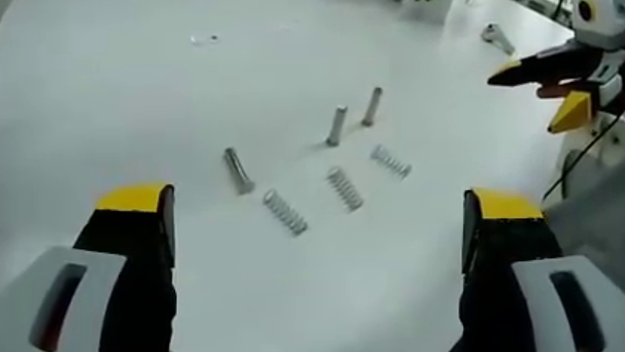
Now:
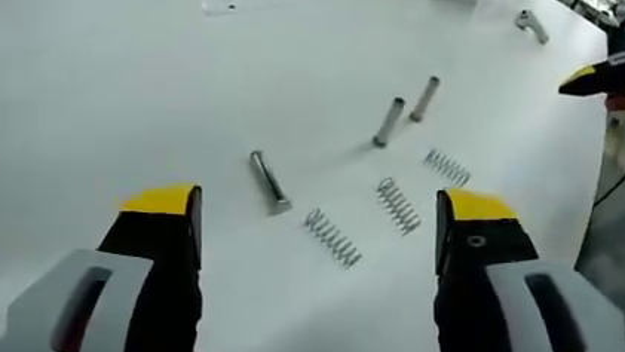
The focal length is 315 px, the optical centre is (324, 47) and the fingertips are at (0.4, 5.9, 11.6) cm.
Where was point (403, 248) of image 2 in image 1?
[347, 222]
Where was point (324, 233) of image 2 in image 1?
[277, 209]
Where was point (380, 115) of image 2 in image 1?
[336, 121]
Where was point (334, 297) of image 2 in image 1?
[285, 256]
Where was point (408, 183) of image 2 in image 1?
[356, 173]
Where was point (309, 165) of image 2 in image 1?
[272, 158]
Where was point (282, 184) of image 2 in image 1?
[249, 173]
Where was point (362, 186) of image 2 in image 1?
[315, 175]
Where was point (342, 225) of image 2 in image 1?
[293, 202]
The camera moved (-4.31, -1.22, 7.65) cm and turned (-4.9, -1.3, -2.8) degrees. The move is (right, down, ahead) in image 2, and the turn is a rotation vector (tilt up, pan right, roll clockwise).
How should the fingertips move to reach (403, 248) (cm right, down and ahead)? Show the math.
Same point in image 1: (347, 222)
Lens distortion: too large to triangulate
Depth ≈ 20.9 cm
Right of the camera ≈ 6.3 cm
Down from the camera ≈ 16.1 cm
Offset = (right, down, depth) − fingertips = (6.3, 16.1, 20.9) − (0.4, 5.9, 11.6) = (5.9, 10.2, 9.3) cm
If I closed now, would that point be between the fingertips? no
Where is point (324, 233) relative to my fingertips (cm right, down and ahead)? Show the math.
Same point in image 1: (277, 209)
Lens distortion: too large to triangulate
Depth ≈ 21.1 cm
Right of the camera ≈ 0.0 cm
Down from the camera ≈ 14.2 cm
Offset = (right, down, depth) − fingertips = (0.0, 14.2, 21.1) − (0.4, 5.9, 11.6) = (-0.4, 8.3, 9.5) cm
If I closed now, would that point be between the fingertips? no
